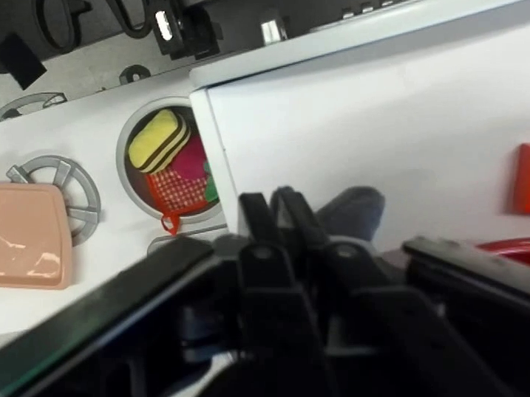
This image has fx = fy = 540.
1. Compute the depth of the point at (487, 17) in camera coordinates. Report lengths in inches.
Somewhere near 9.6 in.
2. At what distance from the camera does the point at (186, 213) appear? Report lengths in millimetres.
The point at (186, 213) sits about 691 mm away.
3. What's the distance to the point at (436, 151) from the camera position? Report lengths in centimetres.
26.5 cm, roughly.
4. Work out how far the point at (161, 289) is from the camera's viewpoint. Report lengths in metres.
0.111 m, roughly.
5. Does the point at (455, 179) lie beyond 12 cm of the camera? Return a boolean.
True
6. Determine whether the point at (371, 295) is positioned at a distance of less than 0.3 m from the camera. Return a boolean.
True
